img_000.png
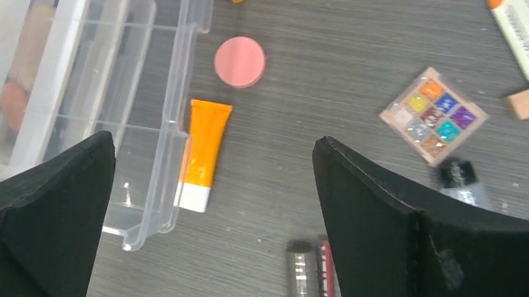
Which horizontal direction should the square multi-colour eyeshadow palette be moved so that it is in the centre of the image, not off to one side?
left
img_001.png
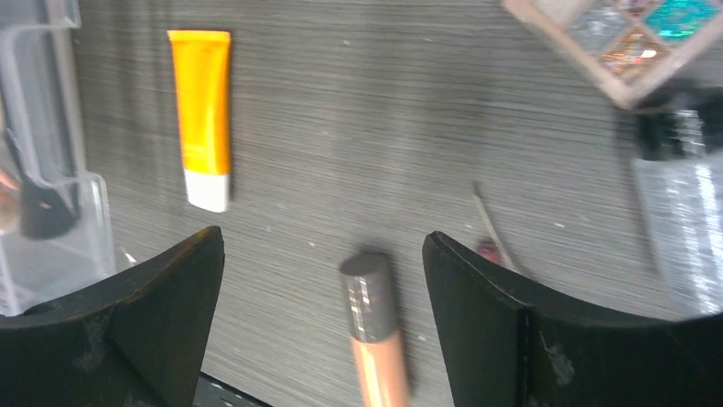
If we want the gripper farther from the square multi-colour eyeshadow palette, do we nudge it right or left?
left
